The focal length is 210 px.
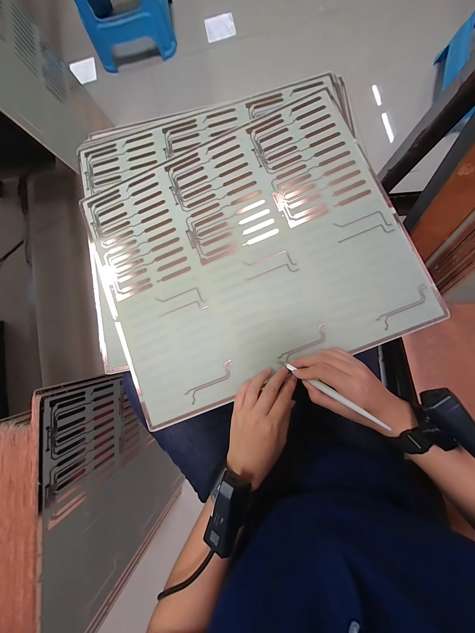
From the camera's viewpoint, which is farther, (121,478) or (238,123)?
(121,478)

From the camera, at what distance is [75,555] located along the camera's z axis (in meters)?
0.366

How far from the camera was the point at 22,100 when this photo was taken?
1.772 feet

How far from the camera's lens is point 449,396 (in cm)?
22.1

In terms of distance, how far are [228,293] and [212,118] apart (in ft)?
1.077

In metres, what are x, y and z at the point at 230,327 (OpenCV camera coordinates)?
(-0.012, 0.018, 0.340)

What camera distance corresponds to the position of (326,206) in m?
0.337

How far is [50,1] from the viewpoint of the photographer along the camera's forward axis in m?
1.093

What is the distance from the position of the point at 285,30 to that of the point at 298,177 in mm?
1129

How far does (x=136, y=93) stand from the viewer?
965mm

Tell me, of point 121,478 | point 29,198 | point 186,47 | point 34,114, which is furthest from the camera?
point 186,47

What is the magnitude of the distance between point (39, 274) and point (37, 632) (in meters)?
0.896

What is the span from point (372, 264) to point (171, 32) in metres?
1.411

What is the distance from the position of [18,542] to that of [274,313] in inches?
20.51

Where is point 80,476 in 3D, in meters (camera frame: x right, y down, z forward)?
(-0.291, 0.297, 0.388)

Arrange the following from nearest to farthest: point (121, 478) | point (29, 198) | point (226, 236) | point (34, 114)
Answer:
point (226, 236) → point (121, 478) → point (34, 114) → point (29, 198)

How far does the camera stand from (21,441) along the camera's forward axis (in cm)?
33.1

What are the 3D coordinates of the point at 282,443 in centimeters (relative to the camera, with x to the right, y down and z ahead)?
(6.2, 17.4, 28.6)

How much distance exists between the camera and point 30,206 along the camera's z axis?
826mm

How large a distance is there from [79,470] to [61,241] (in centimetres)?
82.9

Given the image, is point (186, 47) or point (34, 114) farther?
point (186, 47)

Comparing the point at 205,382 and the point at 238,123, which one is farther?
the point at 238,123

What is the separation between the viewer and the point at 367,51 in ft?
3.030
